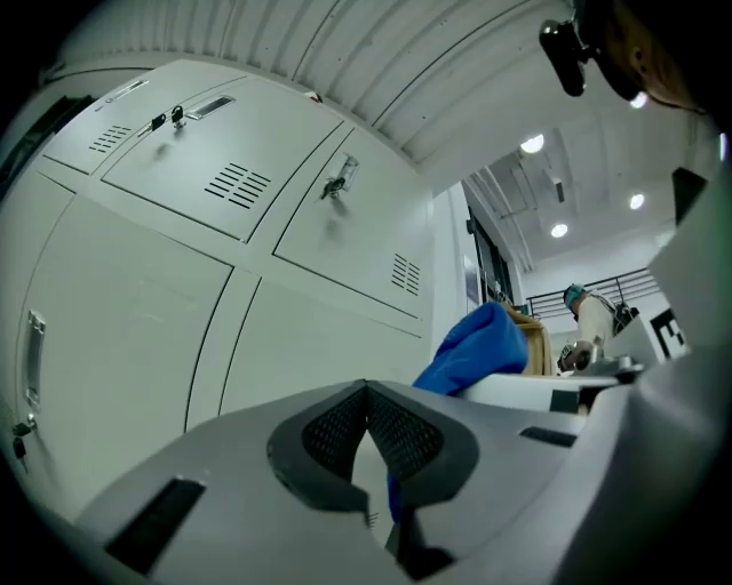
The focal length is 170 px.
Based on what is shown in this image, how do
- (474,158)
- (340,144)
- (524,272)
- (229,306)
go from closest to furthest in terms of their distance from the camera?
(229,306) < (340,144) < (474,158) < (524,272)

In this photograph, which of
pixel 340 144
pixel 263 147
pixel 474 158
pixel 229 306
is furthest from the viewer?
pixel 474 158

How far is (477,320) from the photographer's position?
0.343ft

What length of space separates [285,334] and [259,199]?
168 millimetres

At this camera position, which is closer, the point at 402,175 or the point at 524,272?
the point at 402,175

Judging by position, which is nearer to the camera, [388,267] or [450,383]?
[450,383]

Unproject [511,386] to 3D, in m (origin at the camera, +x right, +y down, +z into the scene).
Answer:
(0.079, 0.050, 0.070)

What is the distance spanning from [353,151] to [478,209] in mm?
4471

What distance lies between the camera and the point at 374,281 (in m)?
0.255

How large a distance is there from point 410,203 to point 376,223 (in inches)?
5.74

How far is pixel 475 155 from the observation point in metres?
0.881

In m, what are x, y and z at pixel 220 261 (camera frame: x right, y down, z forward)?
(-0.147, -0.035, 0.146)

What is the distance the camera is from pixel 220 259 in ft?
0.478

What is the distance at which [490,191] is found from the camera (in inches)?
121.56

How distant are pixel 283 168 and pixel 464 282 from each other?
5.338ft

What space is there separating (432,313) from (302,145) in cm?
38.8

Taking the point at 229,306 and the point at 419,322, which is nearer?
the point at 229,306

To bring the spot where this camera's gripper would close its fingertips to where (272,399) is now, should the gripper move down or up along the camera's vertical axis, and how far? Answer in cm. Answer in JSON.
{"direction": "down", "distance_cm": 5.2}

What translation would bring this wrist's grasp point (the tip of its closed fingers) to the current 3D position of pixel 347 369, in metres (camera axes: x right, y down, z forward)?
(-0.028, 0.038, 0.090)

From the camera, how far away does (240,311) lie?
5.90 inches

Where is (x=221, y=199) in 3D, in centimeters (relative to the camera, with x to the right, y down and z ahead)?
(-16.6, -11.2, 15.3)

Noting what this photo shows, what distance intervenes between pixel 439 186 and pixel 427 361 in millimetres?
1409

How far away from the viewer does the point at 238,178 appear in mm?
167

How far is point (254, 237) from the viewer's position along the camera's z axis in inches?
6.71

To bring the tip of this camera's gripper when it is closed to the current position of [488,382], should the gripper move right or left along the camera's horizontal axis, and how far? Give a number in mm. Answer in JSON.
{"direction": "right", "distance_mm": 63}

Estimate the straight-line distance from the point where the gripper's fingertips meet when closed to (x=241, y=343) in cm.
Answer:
13.1

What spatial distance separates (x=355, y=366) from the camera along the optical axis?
207 mm
